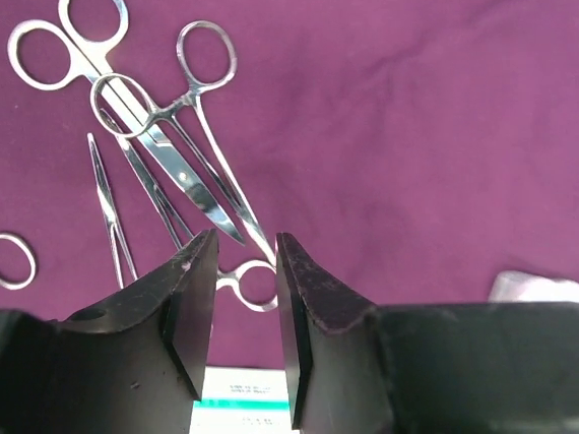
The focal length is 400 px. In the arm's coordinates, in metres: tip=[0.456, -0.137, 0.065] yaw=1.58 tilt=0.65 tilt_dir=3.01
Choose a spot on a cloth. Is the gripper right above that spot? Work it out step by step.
Cloth: pixel (396, 123)
Going straight down, the gripper lands at: (239, 207)
Gap right in the picture ~ 0.075 m
Gap up in the picture ~ 0.039 m
Picture right, in the arm's axes = (cos(yaw), sin(yaw)) = (cos(1.58), sin(1.58)) = (-0.009, 1.000)
Picture up, in the arm's axes = (-sin(yaw), cos(yaw)) = (-1.000, -0.009)
Move = gap right * picture right + gap up * picture up = 0.075 * (-0.009, 1.000) + 0.039 * (-1.000, -0.009) = (-0.040, 0.075) m
Target = tip + move = (0.456, -0.137) + (-0.040, 0.075) = (0.416, -0.062) m
Length of the move = sqrt((-0.040)**2 + 0.075**2) = 0.085 m
Lined up (within 0.02 m)? 0.085 >= 0.02, so no
